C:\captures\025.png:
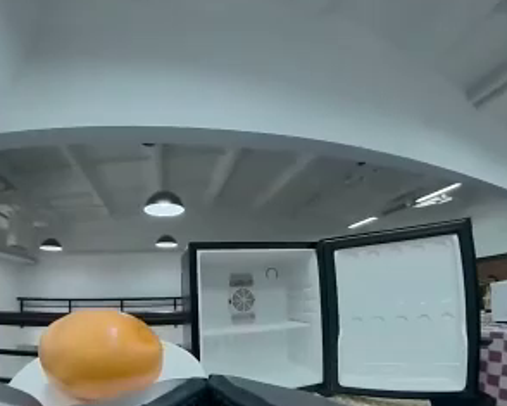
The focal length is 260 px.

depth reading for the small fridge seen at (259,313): 0.90 m
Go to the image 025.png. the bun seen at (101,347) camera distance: 0.12 m
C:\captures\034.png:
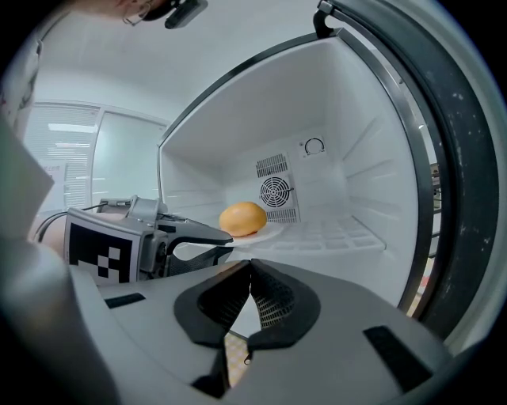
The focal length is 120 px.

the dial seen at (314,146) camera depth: 0.26 m
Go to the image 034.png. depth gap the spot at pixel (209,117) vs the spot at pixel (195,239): 0.04 m
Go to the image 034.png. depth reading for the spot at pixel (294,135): 0.27 m
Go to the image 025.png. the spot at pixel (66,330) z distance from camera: 0.12 m
